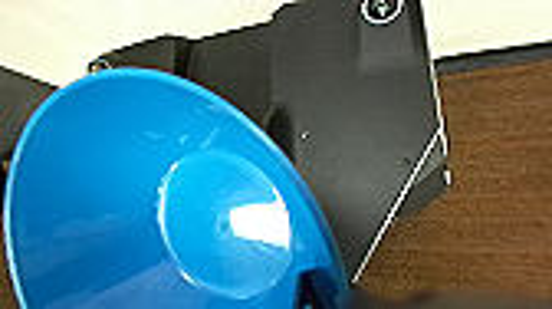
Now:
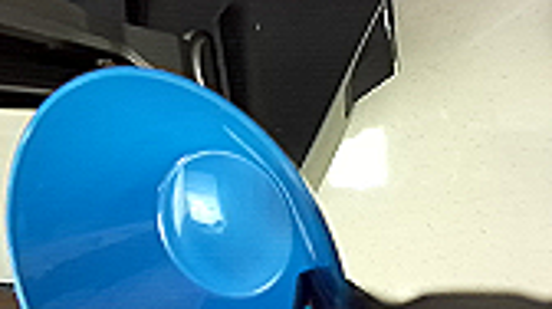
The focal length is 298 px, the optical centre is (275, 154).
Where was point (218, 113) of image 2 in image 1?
on the gripper
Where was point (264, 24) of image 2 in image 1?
[312, 134]
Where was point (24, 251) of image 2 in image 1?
moved
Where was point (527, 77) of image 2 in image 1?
out of view
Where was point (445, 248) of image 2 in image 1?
out of view
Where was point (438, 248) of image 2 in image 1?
out of view
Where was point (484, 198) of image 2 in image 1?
out of view
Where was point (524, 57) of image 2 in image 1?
out of view
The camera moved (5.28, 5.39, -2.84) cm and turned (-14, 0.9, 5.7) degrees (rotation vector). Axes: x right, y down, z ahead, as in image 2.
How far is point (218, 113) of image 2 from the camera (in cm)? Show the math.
Match in image 1: it moves with the camera, so can't triangulate
Depth ≈ 13.9 cm
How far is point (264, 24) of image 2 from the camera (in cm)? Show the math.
Match in image 1: (312, 134)
Lens distortion: small
With the camera's turn undone = (312, 134) rotated by (14, -0.9, -5.7) degrees = (303, 55)
Parallax in x = 303 − 264 = 39 px
Pixels from centre = 303 − 275 = 28 px
Depth = (focal length × move right − pixels from centre × move ahead) ÷ parallax = (298 × 5.28 − 28 × (-2.84)) ÷ 39 = (1573.44 − (-79.52)) ÷ 39 = 1652.96 ÷ 39 = 42.4 cm
